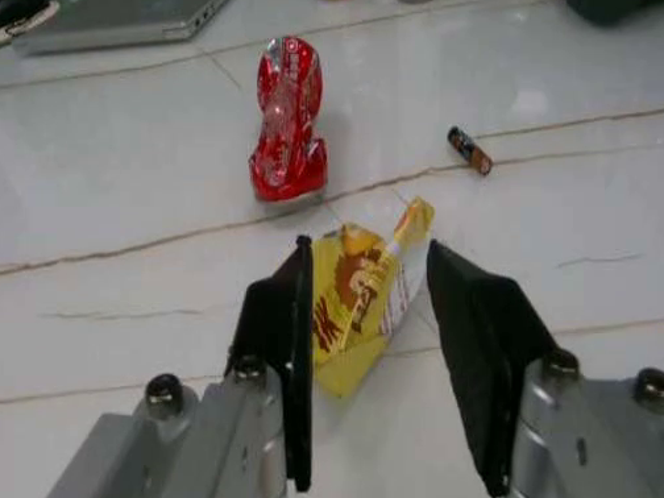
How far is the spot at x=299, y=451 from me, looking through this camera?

It's about 9.6cm away.

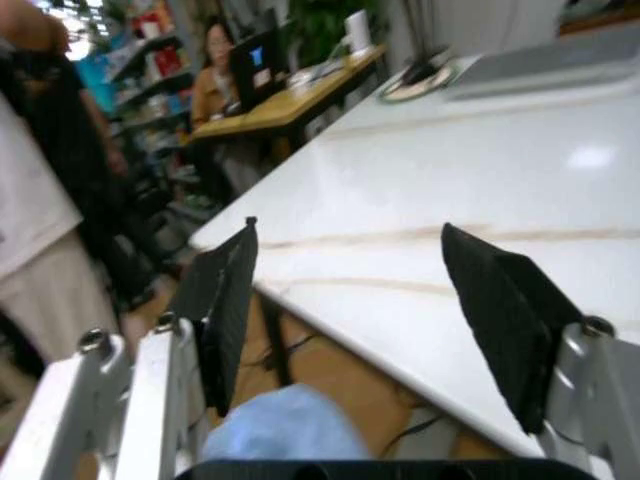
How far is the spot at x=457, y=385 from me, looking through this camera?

It's about 26.2cm away.

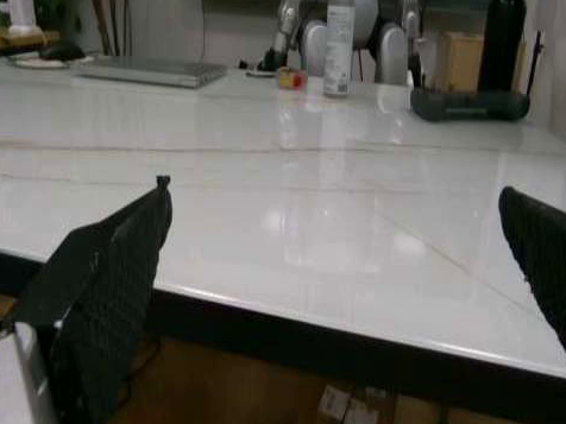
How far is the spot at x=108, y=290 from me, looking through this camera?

It's about 8.3cm away.

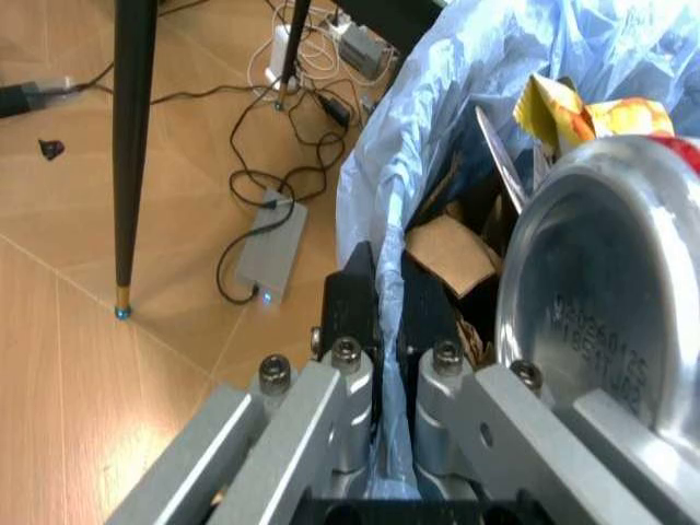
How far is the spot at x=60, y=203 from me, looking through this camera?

It's about 88.0cm away.

